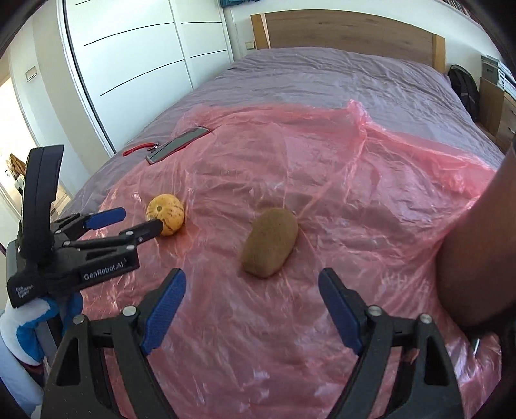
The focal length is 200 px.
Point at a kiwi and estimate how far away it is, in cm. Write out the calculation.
Location: (270, 242)
Opposite edges: (256, 276), (284, 208)
Apparent size = √((284 − 256)² + (276 − 208)²) = 74 px
Actual size ≈ 7.1 cm
Distance = focal length × actual size / apparent size = 200 × 7.1 / 74 = 19.2 cm
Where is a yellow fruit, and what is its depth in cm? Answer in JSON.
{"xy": [165, 214], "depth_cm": 22.7}
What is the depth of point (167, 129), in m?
0.483
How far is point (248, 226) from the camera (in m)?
0.216
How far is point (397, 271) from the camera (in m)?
0.149
